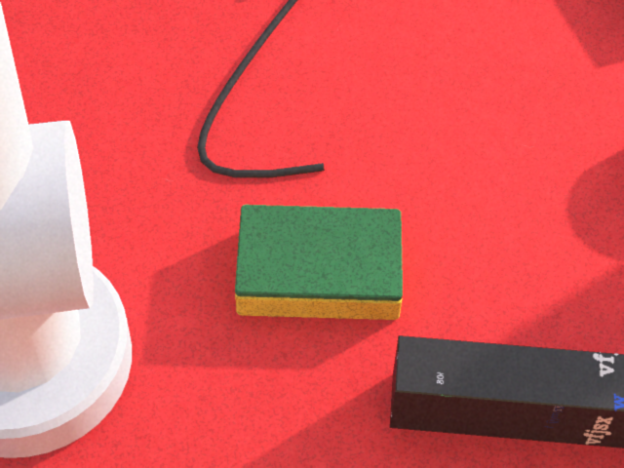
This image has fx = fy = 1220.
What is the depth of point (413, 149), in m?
0.87
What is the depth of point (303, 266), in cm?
77.9
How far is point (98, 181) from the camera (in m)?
0.85
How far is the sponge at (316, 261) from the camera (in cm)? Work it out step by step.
Actual span: about 10.5 cm
Edges: (237, 259), (401, 264)
Span in pixels = sqrt((401 - 237)^2 + (264 - 259)^2) = 164 px
Depth = focal length * actual span / span in pixels = 1220 * 10.5 / 164 = 78.1 cm
